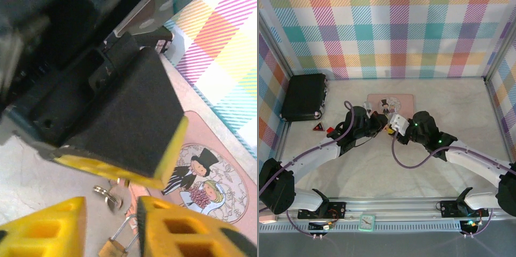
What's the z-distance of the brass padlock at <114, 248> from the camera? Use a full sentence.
From the lens, the brass padlock at <114, 248> is about 258 millimetres away.
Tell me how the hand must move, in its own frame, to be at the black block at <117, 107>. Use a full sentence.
The displacement from the fingertips to the black block at <117, 107> in the end-effector frame is 1 millimetre to the right, 46 millimetres up and 5 millimetres forward.
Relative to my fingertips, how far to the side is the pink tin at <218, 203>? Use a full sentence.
Lining my fingers up with the pink tin at <218, 203> takes a sideways move of 140 millimetres to the right.
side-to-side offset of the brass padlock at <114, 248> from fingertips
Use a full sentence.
To line the gripper up with the brass padlock at <114, 248>, it needs to move 5 millimetres to the right.
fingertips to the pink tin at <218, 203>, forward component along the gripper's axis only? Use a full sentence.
For the fingertips to be even with the pink tin at <218, 203>, the arm must advance 132 millimetres.
